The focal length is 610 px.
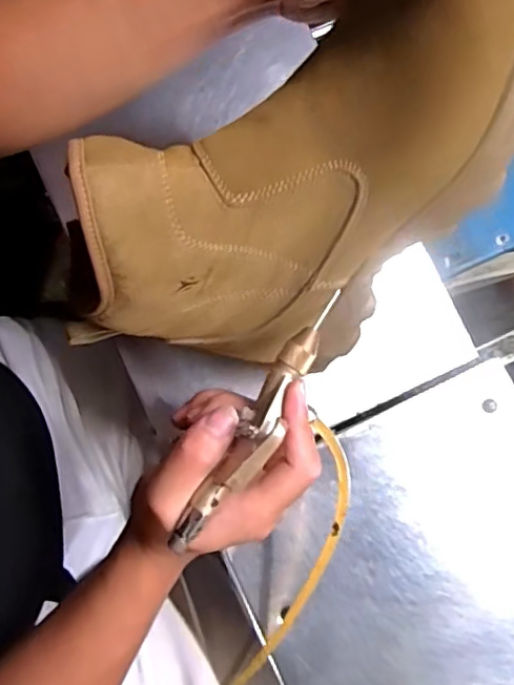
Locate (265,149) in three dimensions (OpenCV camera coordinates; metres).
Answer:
(0.004, -0.093, 0.289)

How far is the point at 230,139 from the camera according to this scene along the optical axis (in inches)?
11.69

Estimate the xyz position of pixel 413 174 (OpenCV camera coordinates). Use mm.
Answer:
(72, -78, 284)

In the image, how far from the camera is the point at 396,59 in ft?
0.855

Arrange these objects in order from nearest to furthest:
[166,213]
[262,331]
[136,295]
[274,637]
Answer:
[166,213] < [136,295] < [262,331] < [274,637]

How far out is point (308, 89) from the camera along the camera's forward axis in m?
0.286

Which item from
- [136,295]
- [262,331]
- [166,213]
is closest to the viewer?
[166,213]

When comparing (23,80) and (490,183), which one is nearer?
(490,183)

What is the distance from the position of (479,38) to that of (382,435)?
0.914 feet

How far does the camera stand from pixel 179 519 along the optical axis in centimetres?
31.5

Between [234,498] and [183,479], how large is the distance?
29 millimetres

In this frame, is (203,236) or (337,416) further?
(337,416)

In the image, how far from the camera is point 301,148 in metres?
0.285

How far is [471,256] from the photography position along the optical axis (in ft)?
1.580

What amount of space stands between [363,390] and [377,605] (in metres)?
0.146

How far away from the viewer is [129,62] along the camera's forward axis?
0.328 meters

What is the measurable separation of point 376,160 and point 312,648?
32.8cm

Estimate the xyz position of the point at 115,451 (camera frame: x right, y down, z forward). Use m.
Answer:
(-0.131, 0.099, 0.561)

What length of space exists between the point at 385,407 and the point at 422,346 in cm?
5.4

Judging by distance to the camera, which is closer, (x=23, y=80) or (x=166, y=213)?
(x=166, y=213)

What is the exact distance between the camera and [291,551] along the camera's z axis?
447 millimetres

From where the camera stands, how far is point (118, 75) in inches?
13.15

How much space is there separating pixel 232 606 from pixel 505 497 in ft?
0.803
